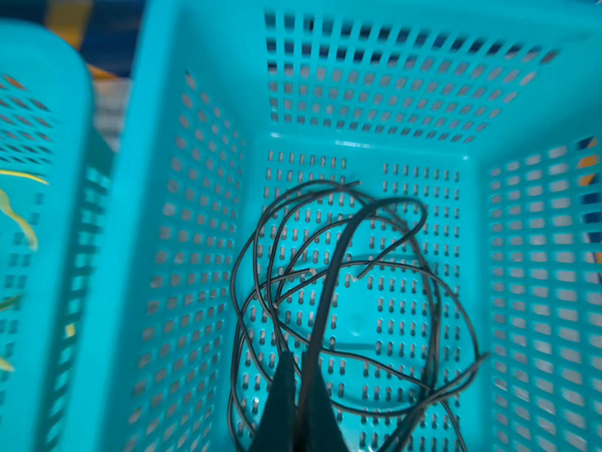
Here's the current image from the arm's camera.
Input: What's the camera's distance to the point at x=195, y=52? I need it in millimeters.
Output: 134 millimetres.
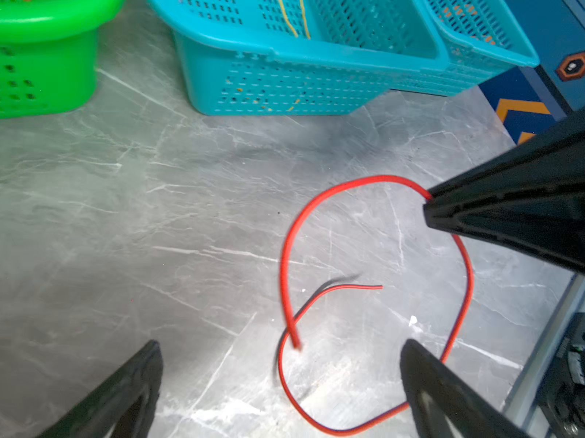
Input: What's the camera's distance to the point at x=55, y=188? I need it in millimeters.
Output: 161 millimetres.
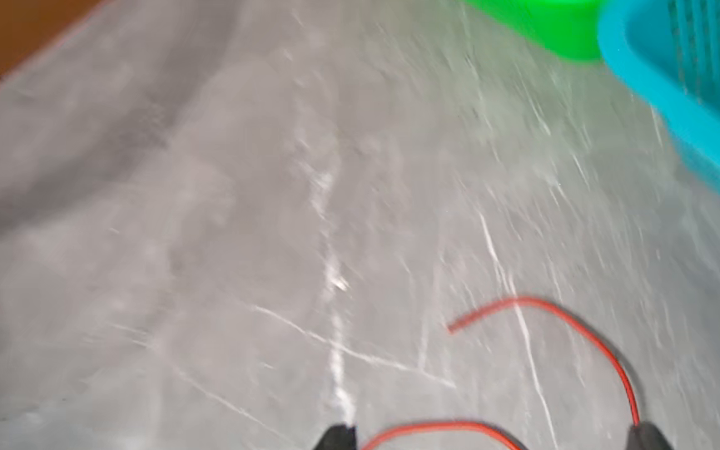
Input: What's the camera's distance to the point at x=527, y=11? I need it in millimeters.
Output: 322 millimetres.
